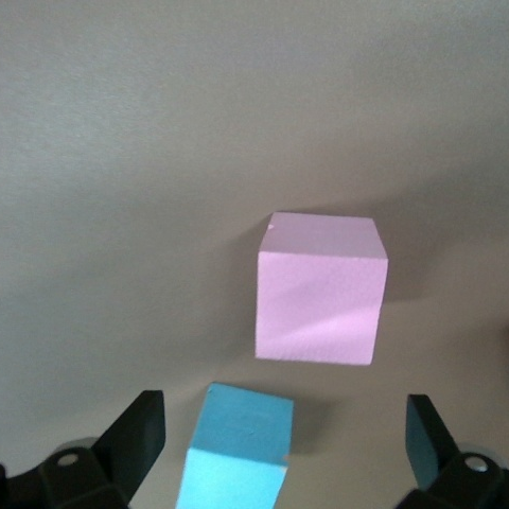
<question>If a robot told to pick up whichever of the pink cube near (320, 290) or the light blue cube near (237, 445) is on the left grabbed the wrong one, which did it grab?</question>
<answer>the pink cube</answer>
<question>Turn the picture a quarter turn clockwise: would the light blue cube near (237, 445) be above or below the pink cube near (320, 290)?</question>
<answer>above</answer>
